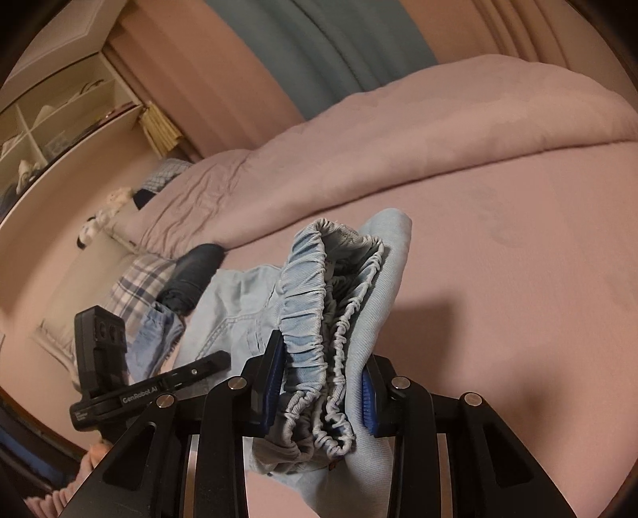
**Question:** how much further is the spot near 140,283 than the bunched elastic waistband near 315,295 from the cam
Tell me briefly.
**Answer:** Depth difference is 0.663 m.

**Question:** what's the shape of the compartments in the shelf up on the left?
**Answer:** they're boxy, four-sided compartments.

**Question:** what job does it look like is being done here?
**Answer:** folding or tidying clothes on a bed

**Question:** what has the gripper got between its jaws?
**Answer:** a light blue denim garment

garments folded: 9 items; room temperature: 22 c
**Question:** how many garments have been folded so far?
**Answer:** 9 items

